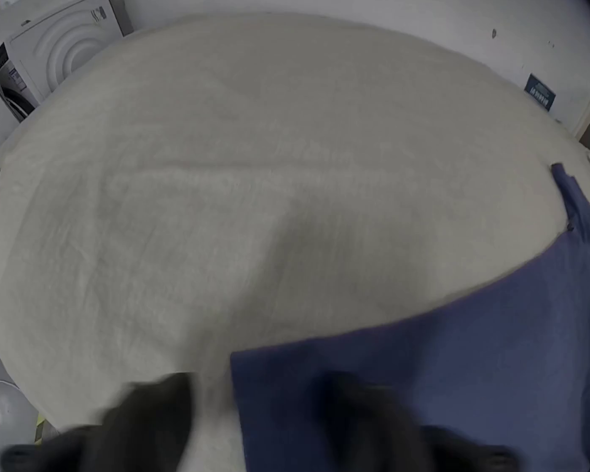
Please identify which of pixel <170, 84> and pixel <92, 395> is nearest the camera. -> pixel <92, 395>
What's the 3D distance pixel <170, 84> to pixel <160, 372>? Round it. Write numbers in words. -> thirty-four centimetres
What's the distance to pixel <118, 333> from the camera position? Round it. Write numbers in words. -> eleven centimetres
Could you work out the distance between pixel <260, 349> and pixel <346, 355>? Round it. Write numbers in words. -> five centimetres
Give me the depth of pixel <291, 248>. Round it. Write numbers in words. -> fourteen centimetres
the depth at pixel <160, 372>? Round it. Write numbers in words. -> ten centimetres
